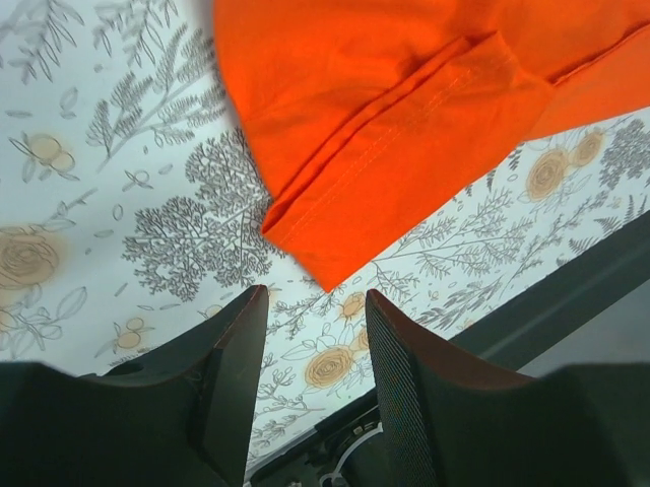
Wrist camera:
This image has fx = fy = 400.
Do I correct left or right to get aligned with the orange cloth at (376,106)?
right
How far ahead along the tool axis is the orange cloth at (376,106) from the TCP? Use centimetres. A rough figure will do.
10 centimetres
